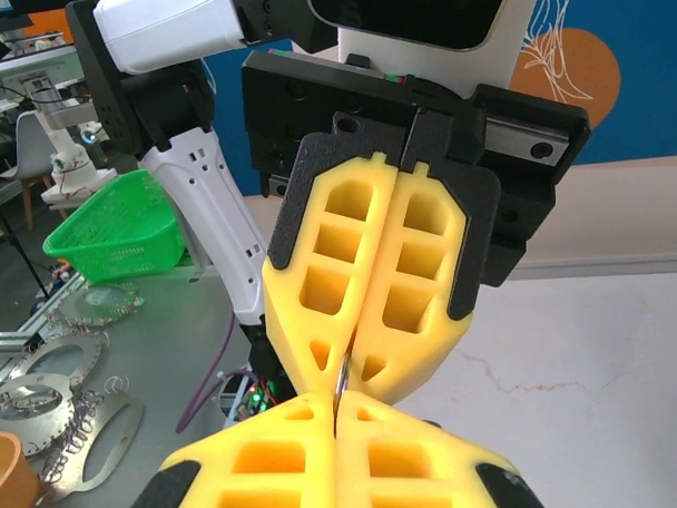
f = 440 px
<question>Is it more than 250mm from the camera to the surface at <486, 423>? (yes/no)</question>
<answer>Yes</answer>
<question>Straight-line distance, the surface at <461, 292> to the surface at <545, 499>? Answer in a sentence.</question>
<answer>The distance from the surface at <461, 292> to the surface at <545, 499> is 400mm.</answer>
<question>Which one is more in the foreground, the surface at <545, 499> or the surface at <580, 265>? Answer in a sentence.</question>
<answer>When the surface at <545, 499> and the surface at <580, 265> are compared by distance to the camera, the closer is the surface at <545, 499>.</answer>
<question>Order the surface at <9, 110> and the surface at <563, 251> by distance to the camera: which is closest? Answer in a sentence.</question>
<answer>Between the surface at <9, 110> and the surface at <563, 251>, the lens is nearest to the surface at <563, 251>.</answer>
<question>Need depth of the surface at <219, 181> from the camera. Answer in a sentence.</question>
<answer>The camera depth at the surface at <219, 181> is 419mm.</answer>
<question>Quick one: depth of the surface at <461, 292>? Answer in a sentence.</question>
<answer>The z-distance from the camera to the surface at <461, 292> is 100mm.</answer>
